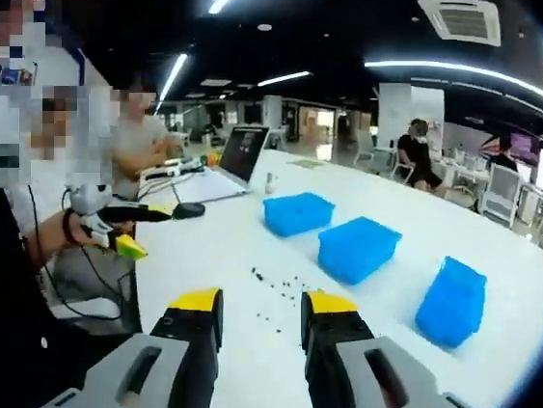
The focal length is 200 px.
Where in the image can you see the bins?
(298, 212)

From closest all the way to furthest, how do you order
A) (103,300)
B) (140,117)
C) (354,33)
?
(103,300) < (140,117) < (354,33)

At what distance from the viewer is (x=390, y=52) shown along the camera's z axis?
2.344m

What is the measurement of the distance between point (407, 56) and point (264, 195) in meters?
3.807

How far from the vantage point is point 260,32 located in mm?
2420

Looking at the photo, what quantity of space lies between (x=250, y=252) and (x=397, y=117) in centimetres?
516.7

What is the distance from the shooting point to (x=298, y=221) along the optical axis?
0.476 m

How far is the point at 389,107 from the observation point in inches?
157.96

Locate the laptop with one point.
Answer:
[242, 156]

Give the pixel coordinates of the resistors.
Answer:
(287,284)

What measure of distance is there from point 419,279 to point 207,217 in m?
0.548

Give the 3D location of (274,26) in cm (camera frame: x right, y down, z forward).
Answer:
(8.6, -268.3, 221.6)

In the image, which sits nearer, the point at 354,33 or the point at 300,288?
the point at 300,288

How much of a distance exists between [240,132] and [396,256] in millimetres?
766

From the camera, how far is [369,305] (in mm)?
276

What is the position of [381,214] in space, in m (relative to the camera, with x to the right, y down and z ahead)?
(0.359, 0.038, 0.596)

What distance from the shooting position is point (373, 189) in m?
0.835

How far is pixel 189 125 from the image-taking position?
473.4 cm

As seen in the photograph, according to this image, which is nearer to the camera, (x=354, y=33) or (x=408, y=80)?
(x=354, y=33)

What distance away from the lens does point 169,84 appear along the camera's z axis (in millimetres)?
4019
